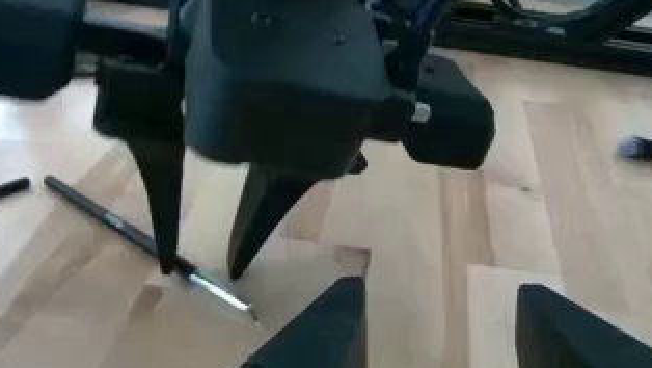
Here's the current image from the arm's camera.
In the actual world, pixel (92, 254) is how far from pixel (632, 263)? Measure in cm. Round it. 25
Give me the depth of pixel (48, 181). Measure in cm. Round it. 33
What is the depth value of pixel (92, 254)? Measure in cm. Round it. 29
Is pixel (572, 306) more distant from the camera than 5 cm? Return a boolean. true
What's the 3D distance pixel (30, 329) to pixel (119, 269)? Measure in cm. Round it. 4
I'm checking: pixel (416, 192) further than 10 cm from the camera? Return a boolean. true
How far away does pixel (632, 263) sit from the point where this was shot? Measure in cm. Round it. 31
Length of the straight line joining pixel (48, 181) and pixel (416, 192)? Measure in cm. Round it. 18
